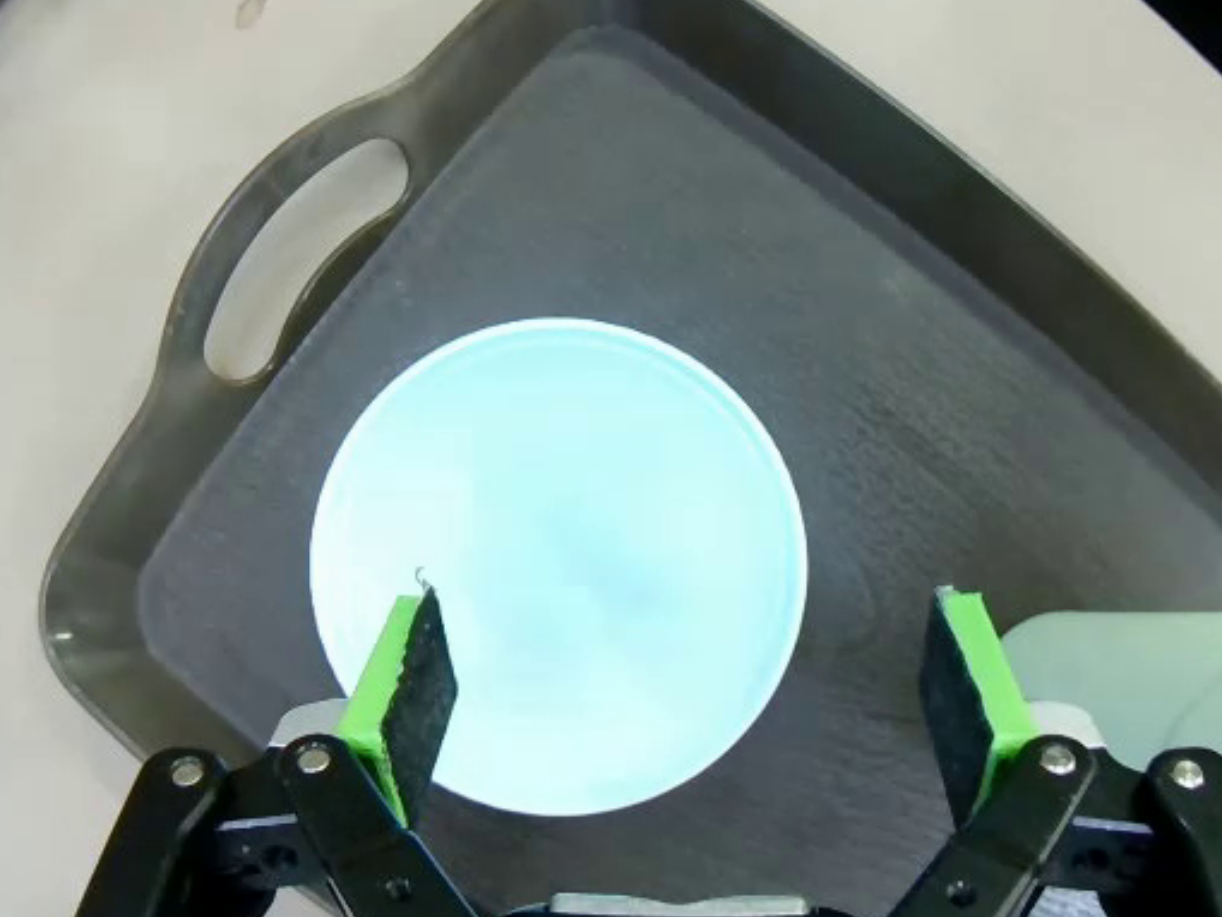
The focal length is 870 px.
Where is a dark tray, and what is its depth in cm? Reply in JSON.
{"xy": [635, 152], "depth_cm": 26.4}
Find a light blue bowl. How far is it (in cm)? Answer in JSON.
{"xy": [586, 493], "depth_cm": 19.1}
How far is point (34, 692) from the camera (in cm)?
21.5
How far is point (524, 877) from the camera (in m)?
0.23
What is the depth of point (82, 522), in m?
0.20
